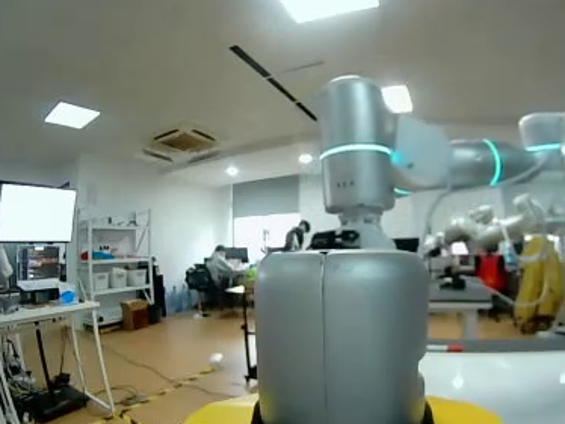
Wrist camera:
- Is the spot at (85,178) further back in the scene than the spot at (370,178)? Yes or no?
- yes
- Kindly provide the distance between the probe located at (342,388) and the spot at (370,178). Answer in meters. No need to be exact.
- 0.3 m
- Is the spot at (375,2) in excess of 0.9 m from the lens? Yes or no?
- yes
- Roughly how far is the spot at (375,2) from the spot at (447,127) in the actual scene in meters? No need to be exact.
- 2.4 m
- how far apart the spot at (118,202) and the spot at (85,178)
Answer in meters. No need to be exact.
- 0.7 m
- The probe located at (342,388) vs the spot at (472,18): is the first one nearer the camera? Yes or no?
- yes
